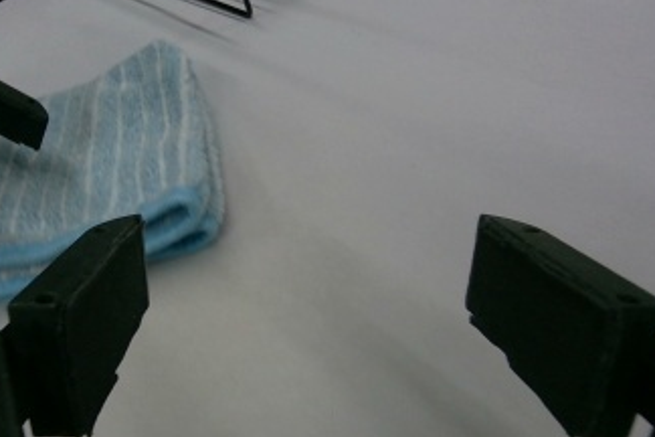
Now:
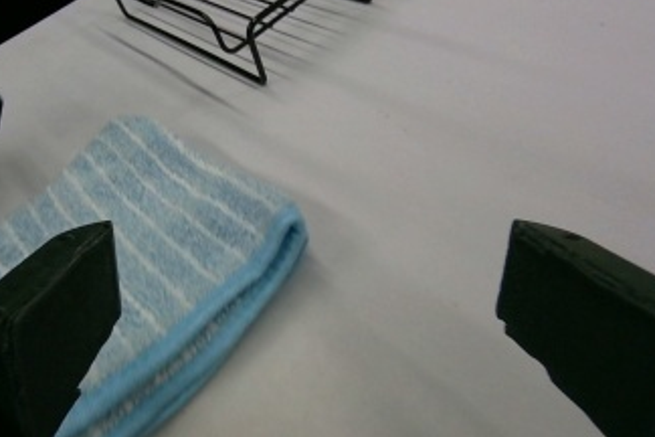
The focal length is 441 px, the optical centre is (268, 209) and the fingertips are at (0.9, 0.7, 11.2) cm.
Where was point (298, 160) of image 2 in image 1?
[278, 71]
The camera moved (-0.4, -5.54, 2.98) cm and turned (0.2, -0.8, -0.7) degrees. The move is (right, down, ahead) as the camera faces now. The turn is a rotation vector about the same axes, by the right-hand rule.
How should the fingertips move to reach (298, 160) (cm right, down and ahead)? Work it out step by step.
Same point in image 1: (278, 71)
Lens distortion: small
With the camera's turn undone = (278, 71) rotated by (-0.2, 0.8, 0.7) degrees = (286, 73)
Parallax in y = 73 - 160 = -87 px
Pixels from centre = 73 - 209 = -136 px
Depth = (focal length * move down - pixels from centre * move ahead) / parallax = (441 * (-5.54) - (-136) * 2.98) / (-87) = (-2443.14 - (-405.28)) / (-87) = -2037.86 / (-87) = 23.4 cm
Right of the camera = (x - centre x) * depth / focal length = (298 - 268) * 23.4 / 441 = 1.6 cm
Down from the camera = (y - centre y) * depth / focal length = (160 - 209) * 23.4 / 441 = -2.6 cm
From the fingertips = (right, down, depth) - fingertips = (1.6, -2.6, 23.4) - (0.9, 0.7, 11.2) = (0.7, -3.3, 12.2) cm
Is that point where the fingertips would close? no
